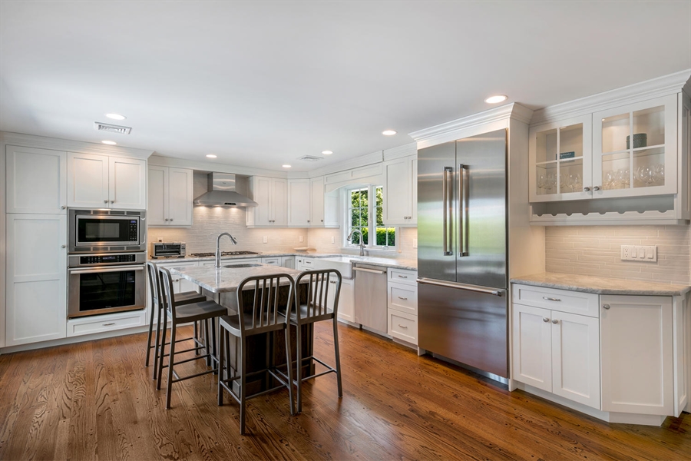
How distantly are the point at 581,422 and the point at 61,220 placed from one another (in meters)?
5.31

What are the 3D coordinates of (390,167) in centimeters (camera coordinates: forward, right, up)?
(443, 57, 79)

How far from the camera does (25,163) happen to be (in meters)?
3.80

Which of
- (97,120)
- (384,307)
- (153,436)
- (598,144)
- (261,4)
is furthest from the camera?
(384,307)

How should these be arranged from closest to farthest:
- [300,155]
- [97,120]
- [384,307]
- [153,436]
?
[153,436], [97,120], [384,307], [300,155]

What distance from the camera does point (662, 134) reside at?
8.22 feet

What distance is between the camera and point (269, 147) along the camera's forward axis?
4363 millimetres

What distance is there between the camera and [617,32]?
1.83 metres

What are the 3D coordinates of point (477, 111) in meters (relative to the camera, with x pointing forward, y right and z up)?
(3.01, 1.13, 1.02)

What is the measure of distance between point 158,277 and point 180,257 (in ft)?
6.86

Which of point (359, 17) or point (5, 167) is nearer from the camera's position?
point (359, 17)

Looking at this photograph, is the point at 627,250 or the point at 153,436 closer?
the point at 153,436

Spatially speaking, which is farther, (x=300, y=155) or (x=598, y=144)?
(x=300, y=155)

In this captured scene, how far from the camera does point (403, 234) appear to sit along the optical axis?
4699 millimetres

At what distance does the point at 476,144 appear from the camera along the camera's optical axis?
310cm

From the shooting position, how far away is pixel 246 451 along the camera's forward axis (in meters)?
2.10

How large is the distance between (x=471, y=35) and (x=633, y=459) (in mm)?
2552

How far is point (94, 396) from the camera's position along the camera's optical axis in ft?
9.12

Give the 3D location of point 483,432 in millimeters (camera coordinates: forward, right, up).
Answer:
(2285, 898, -1318)

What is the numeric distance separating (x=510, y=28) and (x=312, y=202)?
15.0 ft

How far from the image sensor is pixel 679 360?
2.32 metres

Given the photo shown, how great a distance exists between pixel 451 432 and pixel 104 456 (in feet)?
6.94

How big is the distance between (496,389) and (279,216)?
4.23 m
